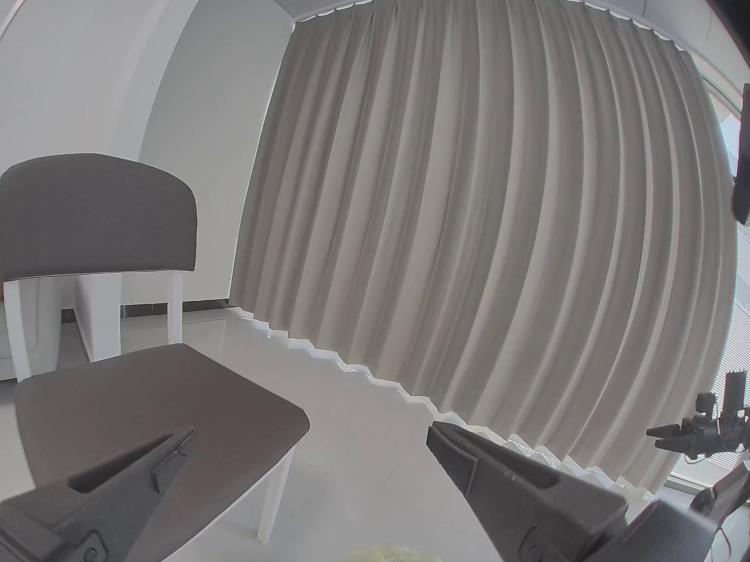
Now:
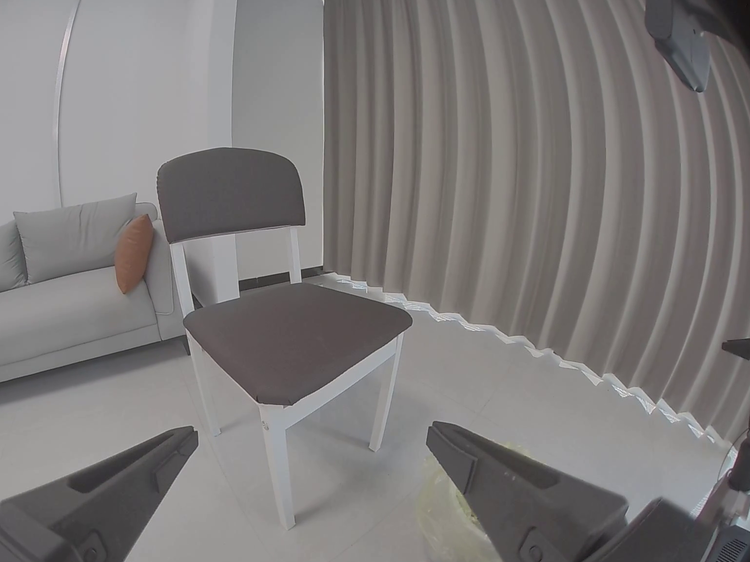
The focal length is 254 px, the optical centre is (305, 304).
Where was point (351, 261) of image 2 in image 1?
[256, 301]
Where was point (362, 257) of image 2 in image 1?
[268, 298]
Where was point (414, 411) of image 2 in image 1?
[310, 491]
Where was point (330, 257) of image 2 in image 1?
[238, 289]
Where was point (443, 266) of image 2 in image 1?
[350, 321]
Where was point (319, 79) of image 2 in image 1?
[262, 107]
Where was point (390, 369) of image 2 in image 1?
[279, 469]
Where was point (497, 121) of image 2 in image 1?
[428, 187]
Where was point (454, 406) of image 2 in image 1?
[352, 481]
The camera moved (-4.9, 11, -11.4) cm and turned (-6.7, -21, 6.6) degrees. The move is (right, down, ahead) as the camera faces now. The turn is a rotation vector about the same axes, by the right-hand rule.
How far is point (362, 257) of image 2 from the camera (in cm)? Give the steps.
Same point in image 1: (268, 298)
Lens distortion: small
Corrected for the turn = (268, 298) rotated by (6.7, 21, -6.6) degrees = (360, 266)
Disparity in y = 266 - 257 = 9 px, too small to triangulate
Depth ~ 208.5 cm
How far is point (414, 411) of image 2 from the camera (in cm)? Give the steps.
Same point in image 1: (310, 491)
Lens distortion: too large to triangulate
Depth ~ 82.3 cm
